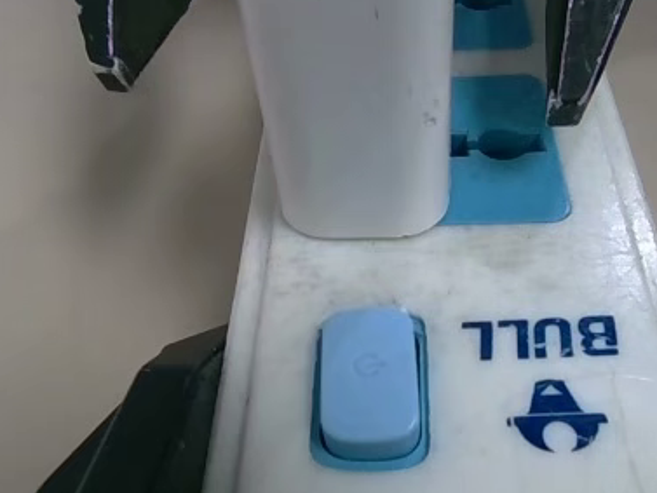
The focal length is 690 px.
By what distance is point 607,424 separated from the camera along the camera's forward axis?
7.1cm

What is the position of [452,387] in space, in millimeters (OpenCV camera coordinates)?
(14, 16, 76)

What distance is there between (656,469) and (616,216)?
0.117ft

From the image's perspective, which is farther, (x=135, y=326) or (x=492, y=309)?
(x=135, y=326)

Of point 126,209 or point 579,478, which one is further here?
point 126,209

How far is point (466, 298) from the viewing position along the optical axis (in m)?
0.083

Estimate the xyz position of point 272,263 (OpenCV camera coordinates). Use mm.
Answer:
(-7, 2, 91)

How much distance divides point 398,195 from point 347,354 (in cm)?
2.2

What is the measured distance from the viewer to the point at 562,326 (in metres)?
0.079

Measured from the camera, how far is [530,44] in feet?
0.365

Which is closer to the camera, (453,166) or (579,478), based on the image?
(579,478)

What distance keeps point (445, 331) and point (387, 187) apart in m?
0.019

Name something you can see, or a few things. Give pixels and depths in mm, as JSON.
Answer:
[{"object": "power strip", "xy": [464, 452], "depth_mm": 71}]

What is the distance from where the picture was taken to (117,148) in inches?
6.23

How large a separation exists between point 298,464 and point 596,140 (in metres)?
0.064

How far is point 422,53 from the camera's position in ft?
0.244

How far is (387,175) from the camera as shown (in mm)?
84

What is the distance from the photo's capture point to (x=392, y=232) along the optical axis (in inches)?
3.52
